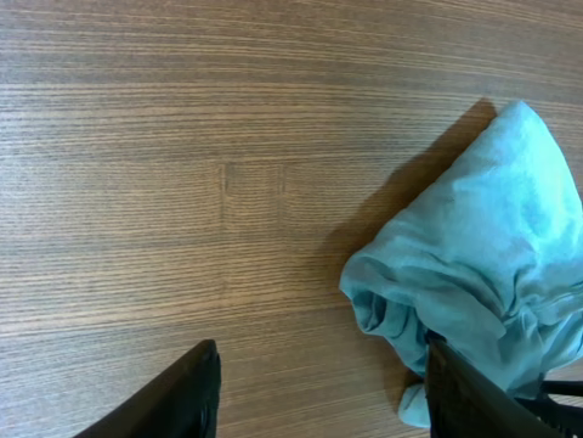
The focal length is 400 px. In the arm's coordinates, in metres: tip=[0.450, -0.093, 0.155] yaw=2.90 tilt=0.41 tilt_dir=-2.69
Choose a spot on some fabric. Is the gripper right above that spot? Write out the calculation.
Fabric: at (491, 268)
Going straight down, the gripper lands at: (240, 224)
Error right in the image ≈ 0.171 m
Error up in the image ≈ -0.036 m
Image right, in the arm's axes = (cos(yaw), sin(yaw)) = (cos(2.90), sin(2.90)) = (-0.971, 0.239)
Image up, in the arm's axes = (-sin(yaw), cos(yaw)) = (-0.239, -0.971)
Move = error right · image right + error up · image up = 0.171 · (-0.971, 0.239) + (-0.036) · (-0.239, -0.971) = (-0.157, 0.076) m
Goal = tip + move = (0.450, -0.093) + (-0.157, 0.076) = (0.293, -0.017) m
Distance to move = √((-0.157)² + 0.076²) = 0.174 m
Lined up (within 0.02 m)? 0.174 ≥ 0.02, so no
